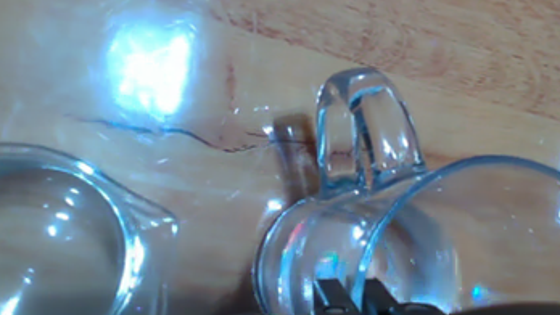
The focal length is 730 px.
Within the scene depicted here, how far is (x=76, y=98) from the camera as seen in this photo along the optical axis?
1.004 ft

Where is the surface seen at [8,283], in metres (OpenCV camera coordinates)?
(-0.112, 0.052, 0.297)

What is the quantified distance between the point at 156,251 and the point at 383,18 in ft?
0.493

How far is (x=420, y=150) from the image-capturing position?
0.345 metres

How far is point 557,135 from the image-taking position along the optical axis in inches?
14.38

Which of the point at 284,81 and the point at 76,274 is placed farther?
the point at 284,81

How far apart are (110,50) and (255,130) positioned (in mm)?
73

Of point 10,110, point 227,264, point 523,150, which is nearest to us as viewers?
point 10,110

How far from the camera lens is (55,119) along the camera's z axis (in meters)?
0.304

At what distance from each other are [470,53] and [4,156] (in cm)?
22.0

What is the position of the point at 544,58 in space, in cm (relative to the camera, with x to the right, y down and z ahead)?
(12.8, -4.8, 36.4)

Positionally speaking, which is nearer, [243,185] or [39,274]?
[39,274]

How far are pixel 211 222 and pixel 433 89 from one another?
0.123 meters

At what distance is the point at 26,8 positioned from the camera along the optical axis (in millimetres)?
301

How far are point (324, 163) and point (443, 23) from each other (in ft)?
0.296

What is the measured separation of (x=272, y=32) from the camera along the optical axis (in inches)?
12.98

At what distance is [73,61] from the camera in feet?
1.004

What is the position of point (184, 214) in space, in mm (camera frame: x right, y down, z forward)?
(-42, 25, 317)

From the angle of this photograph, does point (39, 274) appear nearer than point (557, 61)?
Yes

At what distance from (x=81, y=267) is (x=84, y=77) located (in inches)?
3.19

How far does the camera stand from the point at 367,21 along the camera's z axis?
34.2cm

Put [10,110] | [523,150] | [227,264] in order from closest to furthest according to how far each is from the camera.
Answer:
[10,110]
[227,264]
[523,150]

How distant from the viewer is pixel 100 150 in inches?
12.15
